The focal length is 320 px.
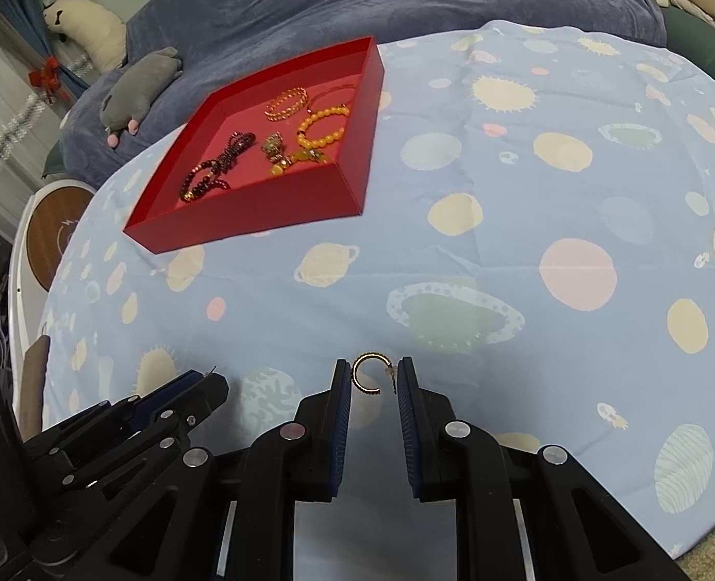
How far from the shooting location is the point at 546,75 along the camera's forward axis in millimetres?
229

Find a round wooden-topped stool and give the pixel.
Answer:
(56, 233)

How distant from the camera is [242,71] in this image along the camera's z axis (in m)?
0.725

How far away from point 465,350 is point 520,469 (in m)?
0.090

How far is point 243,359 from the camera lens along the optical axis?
0.194m

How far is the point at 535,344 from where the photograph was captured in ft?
0.457

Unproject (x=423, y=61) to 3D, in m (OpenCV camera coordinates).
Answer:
(0.074, -0.272, 0.301)

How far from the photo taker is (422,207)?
199 mm

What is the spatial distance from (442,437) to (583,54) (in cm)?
44.2

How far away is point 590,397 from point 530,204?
12.0 centimetres

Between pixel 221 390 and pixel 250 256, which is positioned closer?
pixel 221 390

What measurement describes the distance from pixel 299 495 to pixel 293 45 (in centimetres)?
96.0

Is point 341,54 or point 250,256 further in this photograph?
point 341,54

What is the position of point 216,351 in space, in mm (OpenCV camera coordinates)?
(-98, 42, 205)

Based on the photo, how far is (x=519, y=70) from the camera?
24.3 centimetres

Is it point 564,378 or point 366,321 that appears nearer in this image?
point 564,378

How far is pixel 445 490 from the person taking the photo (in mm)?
64

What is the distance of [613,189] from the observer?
6.15 inches
